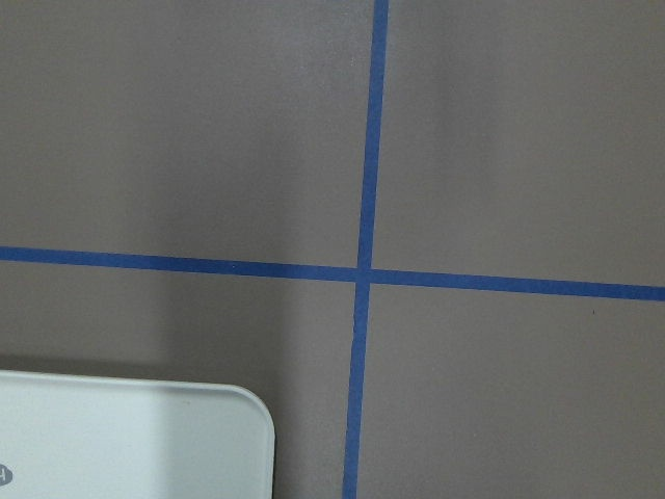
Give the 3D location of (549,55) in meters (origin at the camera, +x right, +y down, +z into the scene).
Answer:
(0.153, -0.135, 0.337)

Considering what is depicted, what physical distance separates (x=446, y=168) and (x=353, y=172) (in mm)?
66

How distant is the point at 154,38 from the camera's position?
0.34m

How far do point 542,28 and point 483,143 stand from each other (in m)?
0.09

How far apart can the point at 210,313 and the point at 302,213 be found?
9.8 centimetres

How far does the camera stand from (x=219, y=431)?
0.34 metres

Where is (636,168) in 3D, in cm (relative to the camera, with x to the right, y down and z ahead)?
(21.5, -5.6, 33.8)

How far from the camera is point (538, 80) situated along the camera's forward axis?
0.34m

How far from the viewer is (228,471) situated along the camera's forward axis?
1.129ft

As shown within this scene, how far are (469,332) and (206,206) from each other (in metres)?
0.21

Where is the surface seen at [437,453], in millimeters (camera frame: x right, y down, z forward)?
(76, 149, 345)

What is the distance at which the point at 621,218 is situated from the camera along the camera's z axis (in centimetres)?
33.9

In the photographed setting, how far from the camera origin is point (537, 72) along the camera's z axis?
338 millimetres

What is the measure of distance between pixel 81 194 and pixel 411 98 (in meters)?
0.25

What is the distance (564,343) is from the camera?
342mm

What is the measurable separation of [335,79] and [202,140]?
104 millimetres

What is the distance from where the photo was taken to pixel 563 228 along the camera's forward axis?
34.0cm

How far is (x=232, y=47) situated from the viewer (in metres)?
0.34
